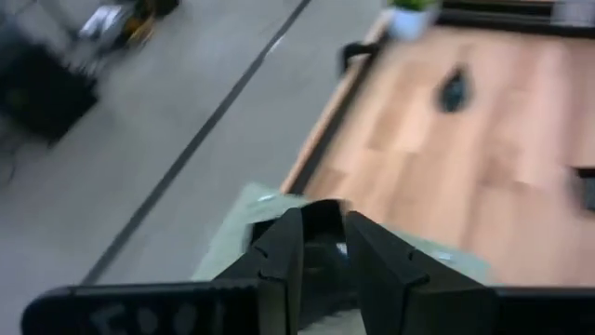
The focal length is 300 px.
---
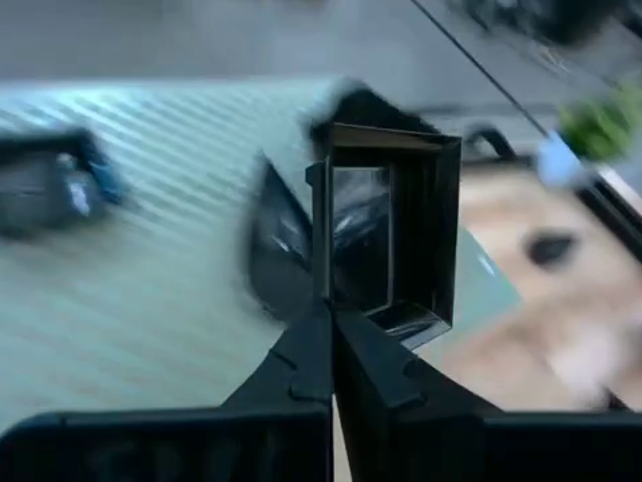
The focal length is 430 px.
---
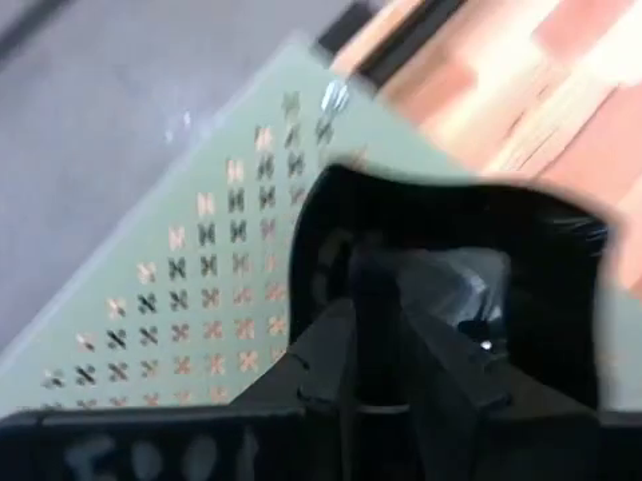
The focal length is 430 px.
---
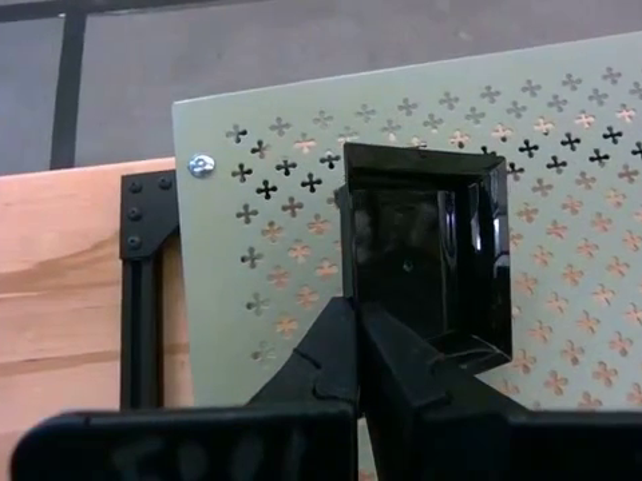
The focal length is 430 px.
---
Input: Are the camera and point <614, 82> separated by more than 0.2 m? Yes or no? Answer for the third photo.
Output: Yes.
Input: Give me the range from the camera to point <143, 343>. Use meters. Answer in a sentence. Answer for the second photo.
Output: The camera is 0.18 m from point <143, 343>.
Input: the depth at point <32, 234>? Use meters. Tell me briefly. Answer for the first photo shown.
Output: Depth: 1.73 m.
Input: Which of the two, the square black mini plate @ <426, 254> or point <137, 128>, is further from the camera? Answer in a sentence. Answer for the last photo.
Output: It would be point <137, 128>.
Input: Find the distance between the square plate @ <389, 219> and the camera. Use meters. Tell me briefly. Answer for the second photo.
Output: Depth: 0.14 m.
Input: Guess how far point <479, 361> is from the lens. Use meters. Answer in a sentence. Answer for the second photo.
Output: It's roughly 0.44 m from the lens.
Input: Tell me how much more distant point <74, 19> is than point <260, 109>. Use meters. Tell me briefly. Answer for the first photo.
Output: 0.91 m, approximately.
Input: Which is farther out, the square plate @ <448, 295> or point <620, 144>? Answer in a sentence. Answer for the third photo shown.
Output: Point <620, 144> is deeper.
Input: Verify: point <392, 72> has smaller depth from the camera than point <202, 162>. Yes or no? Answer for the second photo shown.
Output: No.
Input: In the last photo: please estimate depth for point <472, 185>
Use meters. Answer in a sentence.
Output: Point <472, 185> sits about 0.13 m away.
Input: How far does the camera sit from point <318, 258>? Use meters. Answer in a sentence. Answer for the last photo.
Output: I'd say 0.14 m.
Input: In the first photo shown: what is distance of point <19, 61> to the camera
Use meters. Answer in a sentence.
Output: Its depth is about 1.78 m.
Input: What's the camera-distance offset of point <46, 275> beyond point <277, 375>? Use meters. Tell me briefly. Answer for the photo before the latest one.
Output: 1.08 m.
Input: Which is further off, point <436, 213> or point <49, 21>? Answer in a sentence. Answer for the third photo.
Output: That's point <49, 21>.
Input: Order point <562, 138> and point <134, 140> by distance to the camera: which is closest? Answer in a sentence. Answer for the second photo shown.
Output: Point <134, 140> is closer.
